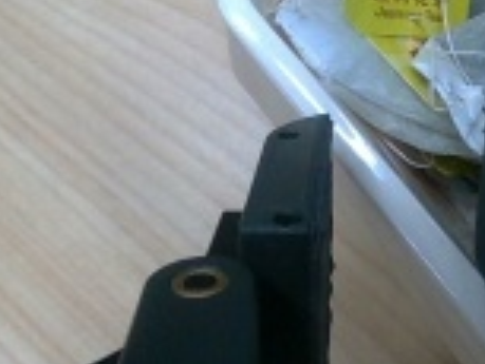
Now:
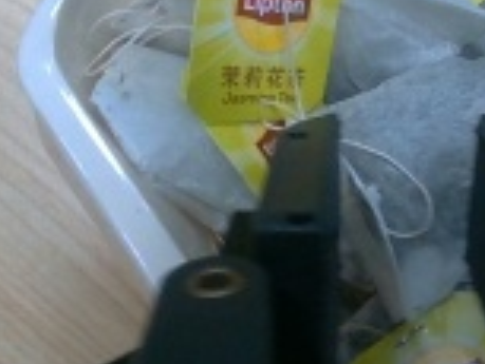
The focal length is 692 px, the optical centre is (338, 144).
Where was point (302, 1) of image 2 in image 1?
moved
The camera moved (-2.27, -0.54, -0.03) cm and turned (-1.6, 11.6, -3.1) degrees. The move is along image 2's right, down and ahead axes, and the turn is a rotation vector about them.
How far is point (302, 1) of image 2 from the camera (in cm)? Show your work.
Match in image 1: it moved, so can't triangulate
Depth ≈ 11.6 cm
